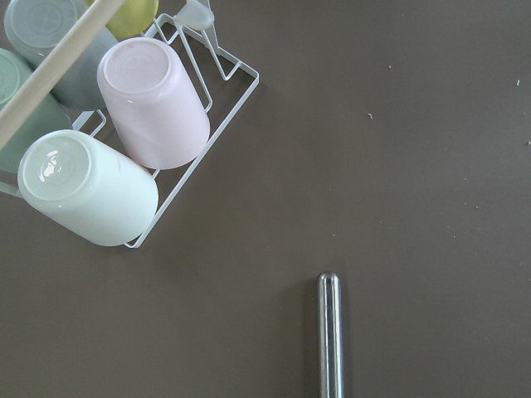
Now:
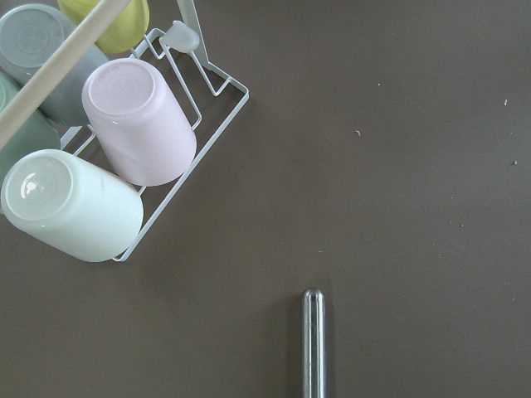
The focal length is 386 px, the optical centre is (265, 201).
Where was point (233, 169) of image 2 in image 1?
[245, 154]
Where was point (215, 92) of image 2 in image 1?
[225, 76]
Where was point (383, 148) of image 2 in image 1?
[396, 131]
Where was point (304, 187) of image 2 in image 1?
[316, 171]
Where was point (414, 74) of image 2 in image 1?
[425, 55]
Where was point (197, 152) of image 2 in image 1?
[210, 135]
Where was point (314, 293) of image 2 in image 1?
[330, 276]
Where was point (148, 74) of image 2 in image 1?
[164, 52]
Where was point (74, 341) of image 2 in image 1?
[89, 327]
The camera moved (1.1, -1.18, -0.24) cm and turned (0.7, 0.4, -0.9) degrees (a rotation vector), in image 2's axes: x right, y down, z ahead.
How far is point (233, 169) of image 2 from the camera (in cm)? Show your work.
Same point in image 1: (245, 154)
Lens distortion: small
With the camera's turn undone = (245, 154) rotated by (-0.7, -0.4, 0.9) degrees = (243, 158)
Shift in y = 158 - 169 = -11 px
Pixels from centre = 158 - 201 = -43 px
Depth = (focal length * move down - pixels from centre * move ahead) / shift = (386 * (-1.18) - (-43) * (-0.24)) / (-11) = (-455.48 - 10.32) / (-11) = -465.8 / (-11) = 42.3 cm
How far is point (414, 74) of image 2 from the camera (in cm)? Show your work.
Same point in image 1: (425, 55)
Lens distortion: small
With the camera's turn undone = (425, 55) rotated by (-0.7, -0.4, 0.9) degrees = (423, 63)
Shift in y = 63 - 74 = -11 px
Pixels from centre = 63 - 201 = -138 px
Depth = (focal length * move down - pixels from centre * move ahead) / shift = (386 * (-1.18) - (-138) * (-0.24)) / (-11) = (-455.48 - 33.12) / (-11) = -488.6 / (-11) = 44.4 cm
